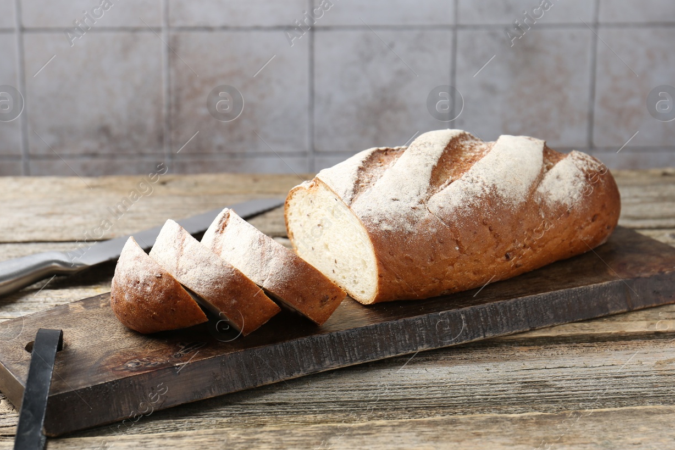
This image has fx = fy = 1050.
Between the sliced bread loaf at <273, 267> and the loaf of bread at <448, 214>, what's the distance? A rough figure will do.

Roughly 106mm.

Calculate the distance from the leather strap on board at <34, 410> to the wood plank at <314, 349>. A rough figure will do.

~140mm

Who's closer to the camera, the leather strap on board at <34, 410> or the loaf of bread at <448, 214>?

I'd say the leather strap on board.

